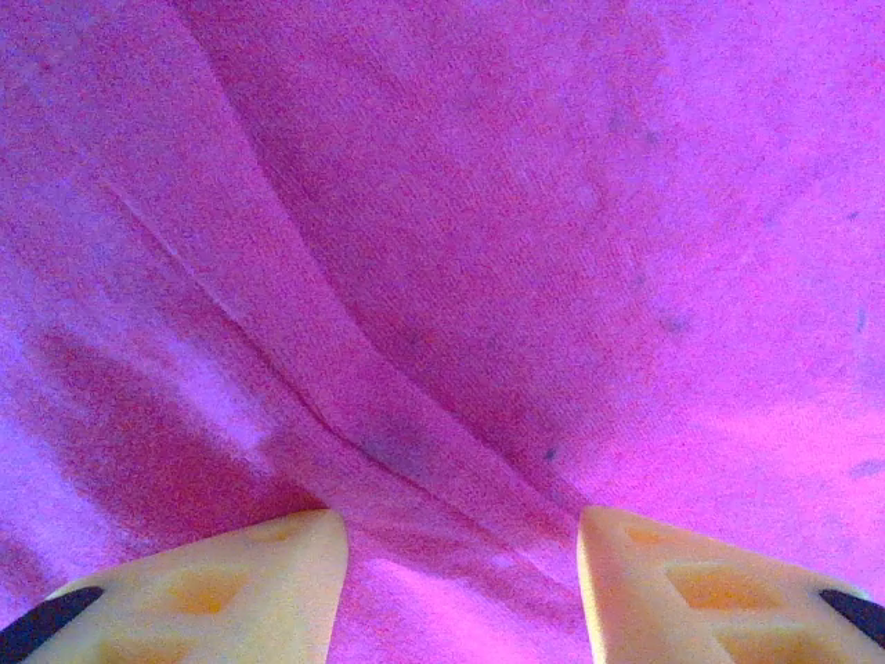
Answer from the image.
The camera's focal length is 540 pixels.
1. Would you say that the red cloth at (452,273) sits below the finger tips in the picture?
no
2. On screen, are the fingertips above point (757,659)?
yes
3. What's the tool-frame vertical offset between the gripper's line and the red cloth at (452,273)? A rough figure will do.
up by 5 centimetres
